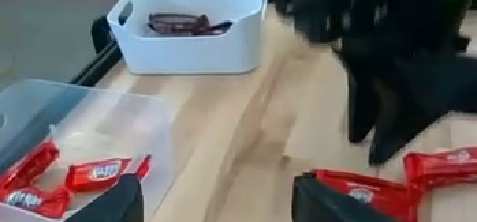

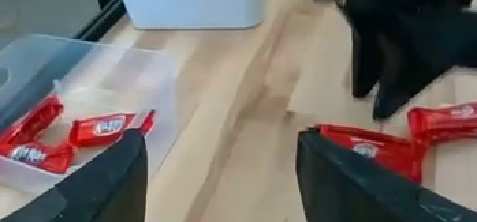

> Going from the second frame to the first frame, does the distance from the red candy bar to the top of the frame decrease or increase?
increase
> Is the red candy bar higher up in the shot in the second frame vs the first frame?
yes
